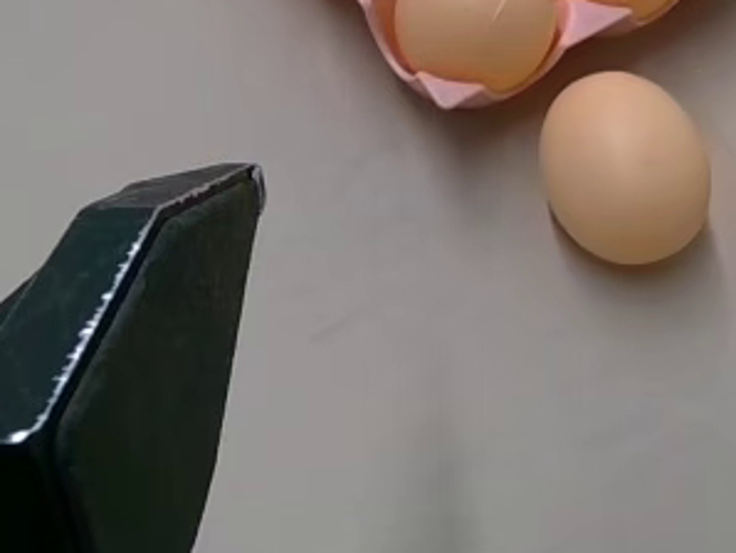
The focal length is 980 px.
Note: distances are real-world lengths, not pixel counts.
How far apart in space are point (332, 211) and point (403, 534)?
0.078 metres

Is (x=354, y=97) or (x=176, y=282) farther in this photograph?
(x=354, y=97)

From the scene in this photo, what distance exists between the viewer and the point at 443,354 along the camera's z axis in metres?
0.213

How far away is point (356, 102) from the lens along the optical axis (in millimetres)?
254

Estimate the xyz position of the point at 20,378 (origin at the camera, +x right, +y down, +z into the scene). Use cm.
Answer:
(-2.1, 0.6, 6.4)

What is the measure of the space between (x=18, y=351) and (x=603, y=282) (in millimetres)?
172

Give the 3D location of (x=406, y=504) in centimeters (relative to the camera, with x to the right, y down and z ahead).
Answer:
(0.8, 4.4, 19.6)

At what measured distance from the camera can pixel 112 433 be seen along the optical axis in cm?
6.7

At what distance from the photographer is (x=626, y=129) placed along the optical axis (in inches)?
8.36

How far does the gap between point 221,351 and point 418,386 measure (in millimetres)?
119

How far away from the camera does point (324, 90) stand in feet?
0.841

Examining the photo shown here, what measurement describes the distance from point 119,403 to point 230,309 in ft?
0.097

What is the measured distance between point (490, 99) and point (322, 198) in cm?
4.7

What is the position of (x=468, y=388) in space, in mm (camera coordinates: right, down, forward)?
(21, 23, 208)

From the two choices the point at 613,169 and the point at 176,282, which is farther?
the point at 613,169

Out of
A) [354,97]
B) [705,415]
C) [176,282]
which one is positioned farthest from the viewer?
[354,97]

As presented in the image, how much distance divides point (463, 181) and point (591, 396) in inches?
2.48

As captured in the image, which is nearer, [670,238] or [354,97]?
[670,238]

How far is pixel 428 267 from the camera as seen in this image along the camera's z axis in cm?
22.4

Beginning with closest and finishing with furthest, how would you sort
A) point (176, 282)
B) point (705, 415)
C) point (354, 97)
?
1. point (176, 282)
2. point (705, 415)
3. point (354, 97)

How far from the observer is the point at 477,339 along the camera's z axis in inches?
8.43

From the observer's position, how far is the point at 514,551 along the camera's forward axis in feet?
0.627

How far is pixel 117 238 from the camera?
0.074 metres
